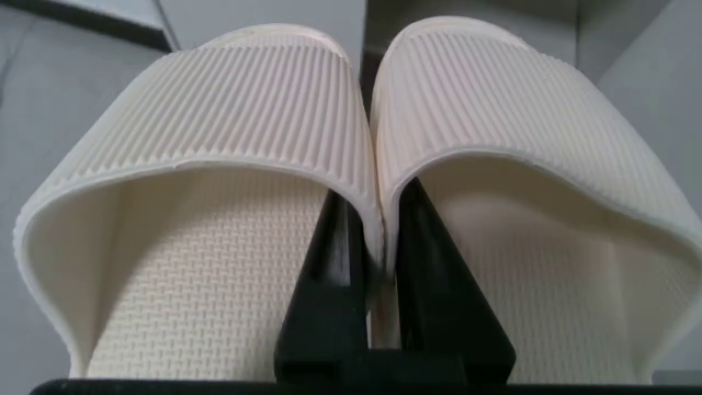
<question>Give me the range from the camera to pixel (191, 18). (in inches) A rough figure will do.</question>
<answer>13 inches.</answer>
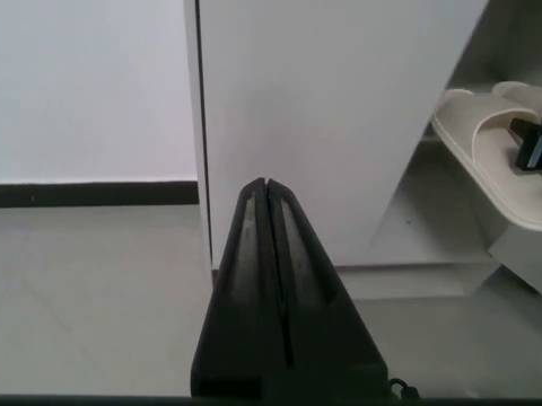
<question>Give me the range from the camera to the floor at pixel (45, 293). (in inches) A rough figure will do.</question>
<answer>25 inches.</answer>
